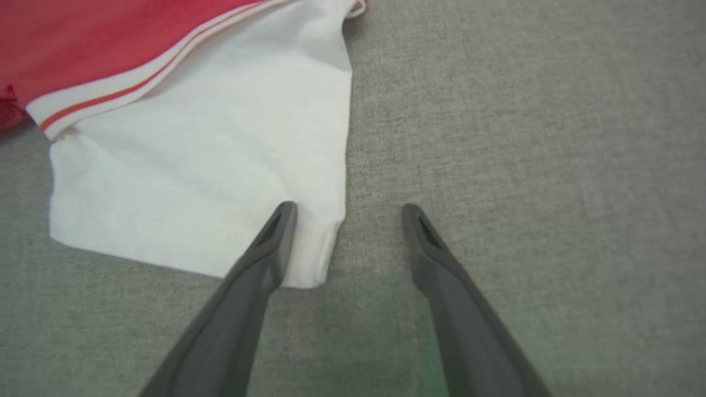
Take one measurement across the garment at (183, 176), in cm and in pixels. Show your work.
Physical span ≈ 10.2 cm
Edge pixels: (175, 267), (198, 26)
Apparent span = √((198 − 175)² + (267 − 26)²) = 242 px
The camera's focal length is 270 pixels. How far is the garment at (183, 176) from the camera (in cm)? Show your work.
Depth = focal length × physical span / apparent span = 270 × 10.2 / 242 = 11.4 cm
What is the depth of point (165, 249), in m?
0.104
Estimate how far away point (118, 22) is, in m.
0.128
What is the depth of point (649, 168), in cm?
9.3
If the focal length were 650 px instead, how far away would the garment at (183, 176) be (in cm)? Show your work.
Depth = focal length × physical span / apparent span = 650 × 10.2 / 242 = 27.4 cm
